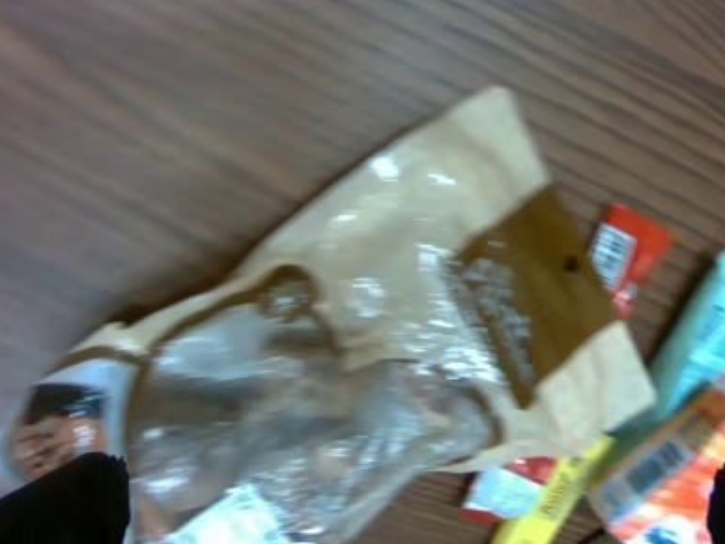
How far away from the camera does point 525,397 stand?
23.3cm

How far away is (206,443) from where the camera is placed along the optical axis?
8.90 inches

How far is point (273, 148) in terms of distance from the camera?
227 millimetres

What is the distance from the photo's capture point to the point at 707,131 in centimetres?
24.2

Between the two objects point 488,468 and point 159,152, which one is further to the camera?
point 488,468

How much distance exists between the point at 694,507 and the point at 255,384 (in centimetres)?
18.7

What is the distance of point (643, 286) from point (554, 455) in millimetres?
84

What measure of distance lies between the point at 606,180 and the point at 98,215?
0.198m

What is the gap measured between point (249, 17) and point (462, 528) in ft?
0.785

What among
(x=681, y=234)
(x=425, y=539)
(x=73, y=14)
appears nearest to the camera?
(x=73, y=14)

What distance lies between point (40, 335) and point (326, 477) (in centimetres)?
12.0

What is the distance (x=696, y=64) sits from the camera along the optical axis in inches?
9.17

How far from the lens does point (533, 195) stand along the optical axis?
23.4 cm

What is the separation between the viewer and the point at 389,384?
23.0 centimetres

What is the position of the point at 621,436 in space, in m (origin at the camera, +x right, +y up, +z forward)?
(0.117, -0.074, 0.263)

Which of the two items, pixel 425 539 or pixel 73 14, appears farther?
pixel 425 539

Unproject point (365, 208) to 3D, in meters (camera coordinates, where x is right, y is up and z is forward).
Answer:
(0.001, 0.023, 0.217)

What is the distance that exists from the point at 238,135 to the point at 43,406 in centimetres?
11.4

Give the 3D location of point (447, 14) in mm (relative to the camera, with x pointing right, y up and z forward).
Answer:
(31, 95, 219)

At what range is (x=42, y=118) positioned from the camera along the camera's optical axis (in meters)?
0.217

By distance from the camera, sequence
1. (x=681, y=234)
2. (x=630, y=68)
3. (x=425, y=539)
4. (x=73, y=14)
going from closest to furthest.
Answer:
(x=73, y=14)
(x=630, y=68)
(x=681, y=234)
(x=425, y=539)

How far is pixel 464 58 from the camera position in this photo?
0.224 metres

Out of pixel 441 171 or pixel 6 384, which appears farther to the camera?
pixel 6 384
